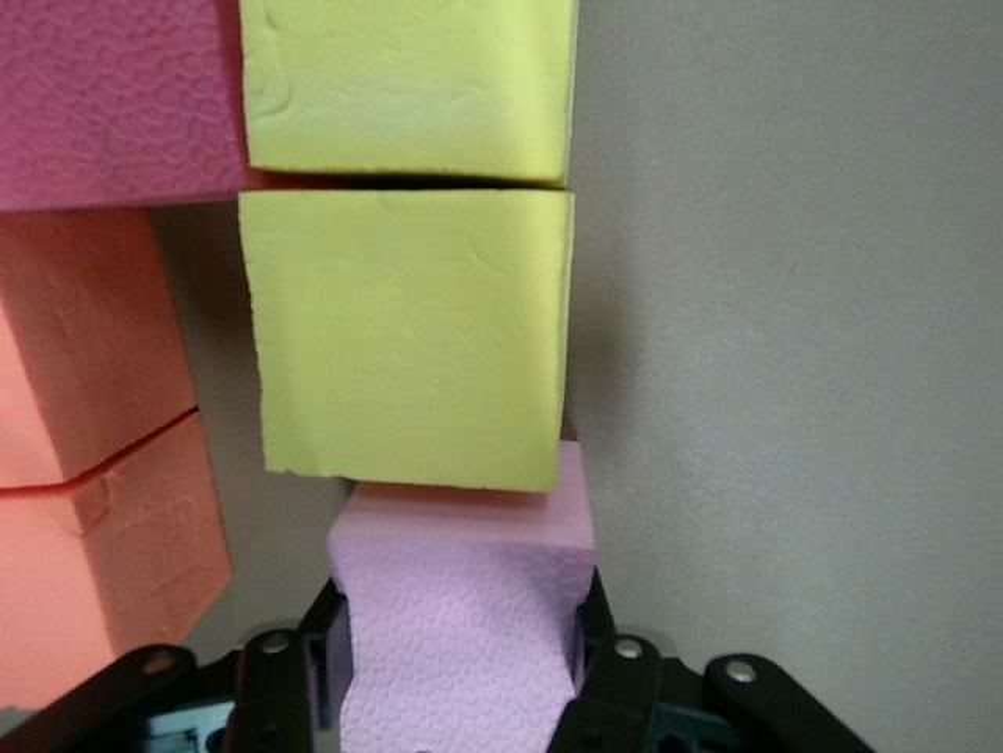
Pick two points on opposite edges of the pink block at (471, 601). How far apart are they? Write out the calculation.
Physical size ≈ 5.2 cm
Endpoints: (350, 609), (585, 595)
Apparent size = √((585 - 350)² + (609 - 595)²) = 235 px
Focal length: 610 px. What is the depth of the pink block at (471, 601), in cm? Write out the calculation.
Distance = focal length × physical size / apparent size = 610 × 5.2 / 235 = 13.5 cm
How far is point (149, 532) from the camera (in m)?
0.167
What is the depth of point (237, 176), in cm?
11.2
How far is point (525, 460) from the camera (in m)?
0.125
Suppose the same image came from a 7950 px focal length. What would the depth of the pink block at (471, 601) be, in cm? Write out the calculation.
Distance = focal length × physical size / apparent size = 7950 × 5.2 / 235 = 175.9 cm
